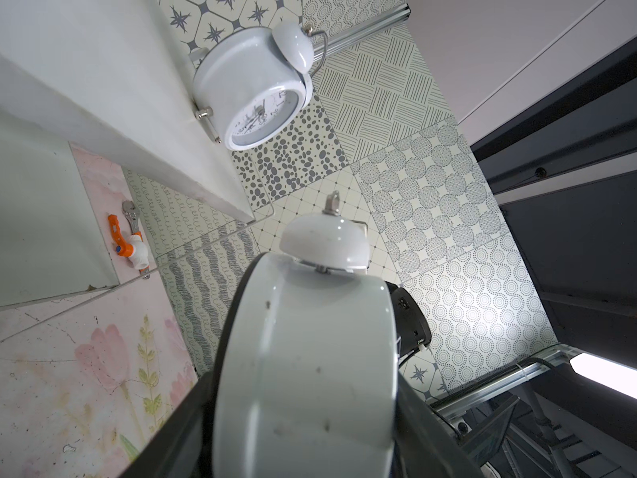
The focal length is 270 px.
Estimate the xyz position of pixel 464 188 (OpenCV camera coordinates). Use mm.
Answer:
(415, -137, 808)

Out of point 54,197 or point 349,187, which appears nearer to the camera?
point 54,197

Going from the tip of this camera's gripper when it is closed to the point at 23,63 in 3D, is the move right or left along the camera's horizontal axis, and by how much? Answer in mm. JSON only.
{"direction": "left", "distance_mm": 48}

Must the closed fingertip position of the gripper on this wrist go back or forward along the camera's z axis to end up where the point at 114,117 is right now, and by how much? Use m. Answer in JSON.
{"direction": "back", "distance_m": 0.023}

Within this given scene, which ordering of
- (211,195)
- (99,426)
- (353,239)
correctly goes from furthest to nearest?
1. (99,426)
2. (211,195)
3. (353,239)

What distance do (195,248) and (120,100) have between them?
75.8 centimetres

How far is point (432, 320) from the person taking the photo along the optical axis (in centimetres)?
79.3

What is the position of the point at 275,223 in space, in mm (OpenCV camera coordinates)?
(-130, -44, 783)

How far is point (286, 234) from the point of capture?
0.099 metres

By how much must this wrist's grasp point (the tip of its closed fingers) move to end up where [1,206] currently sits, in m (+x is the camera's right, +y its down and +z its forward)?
(-0.246, -0.072, 0.097)

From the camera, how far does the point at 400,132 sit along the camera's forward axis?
0.812 metres

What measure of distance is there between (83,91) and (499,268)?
3.094 ft

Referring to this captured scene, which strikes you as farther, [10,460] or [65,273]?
[10,460]

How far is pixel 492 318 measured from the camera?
80.5 cm

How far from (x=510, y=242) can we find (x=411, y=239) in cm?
28.0

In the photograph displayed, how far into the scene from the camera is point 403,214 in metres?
0.797

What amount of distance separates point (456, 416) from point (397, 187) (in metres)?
0.609

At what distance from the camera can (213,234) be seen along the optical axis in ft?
2.543

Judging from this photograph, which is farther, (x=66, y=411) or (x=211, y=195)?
(x=66, y=411)

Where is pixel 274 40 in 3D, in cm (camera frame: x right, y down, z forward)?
(-3.3, -13.7, 19.2)

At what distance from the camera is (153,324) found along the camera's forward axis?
1.915 feet

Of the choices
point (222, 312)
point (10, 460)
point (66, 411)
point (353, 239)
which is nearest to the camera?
point (353, 239)

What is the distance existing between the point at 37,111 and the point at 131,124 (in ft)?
0.104

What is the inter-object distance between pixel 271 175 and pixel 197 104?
59.2 centimetres

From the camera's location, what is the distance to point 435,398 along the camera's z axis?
0.793m

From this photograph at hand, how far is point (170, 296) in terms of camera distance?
2.500 ft

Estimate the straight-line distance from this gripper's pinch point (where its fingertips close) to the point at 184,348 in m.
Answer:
0.697
